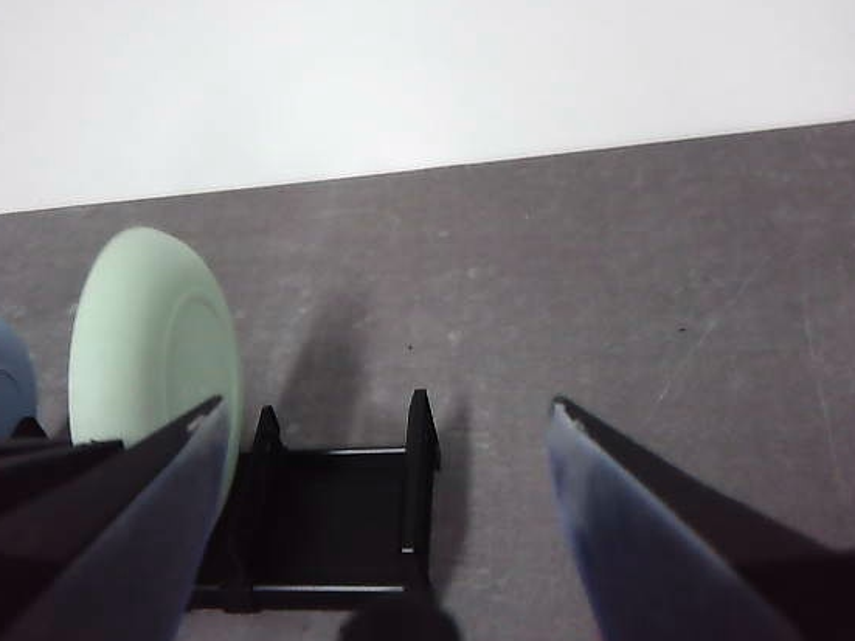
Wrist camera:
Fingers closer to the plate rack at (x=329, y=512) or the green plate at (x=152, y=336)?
The green plate

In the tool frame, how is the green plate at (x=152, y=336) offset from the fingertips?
Left: 12.7 cm; down: 9.3 cm; forward: 22.5 cm

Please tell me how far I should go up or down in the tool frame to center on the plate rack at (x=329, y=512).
Down: 26.6 cm

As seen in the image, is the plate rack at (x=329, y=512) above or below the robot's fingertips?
Below

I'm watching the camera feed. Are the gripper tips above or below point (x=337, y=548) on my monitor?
Above

